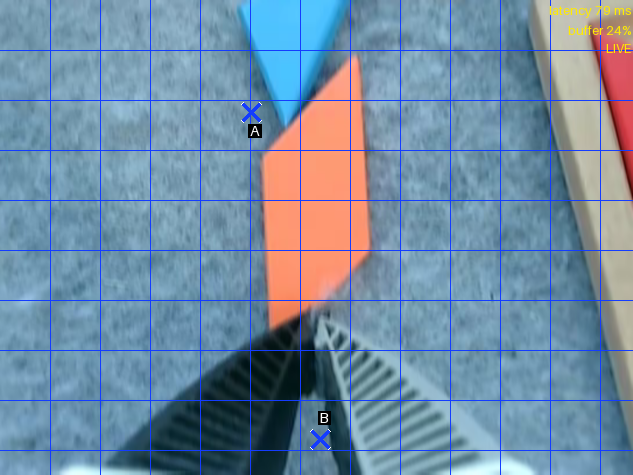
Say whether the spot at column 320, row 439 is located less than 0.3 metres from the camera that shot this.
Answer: yes
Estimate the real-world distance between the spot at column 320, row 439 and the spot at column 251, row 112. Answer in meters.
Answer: Straight line: 0.084 metres.
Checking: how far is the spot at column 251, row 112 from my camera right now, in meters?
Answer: Looks like 0.138 metres.
